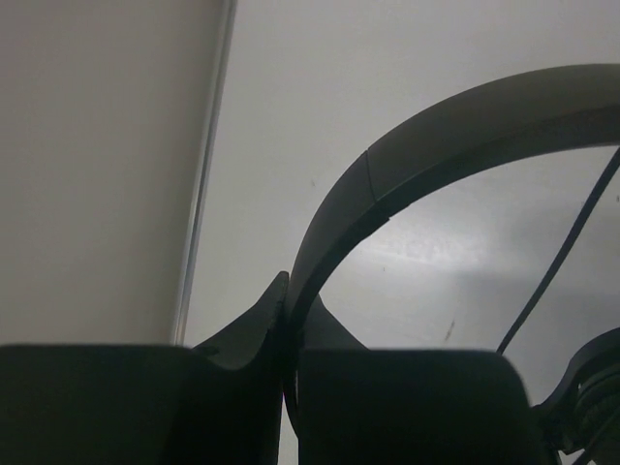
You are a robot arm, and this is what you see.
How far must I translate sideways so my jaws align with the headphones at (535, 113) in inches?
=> 1.7 to the right
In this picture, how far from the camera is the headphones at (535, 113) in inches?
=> 2.5
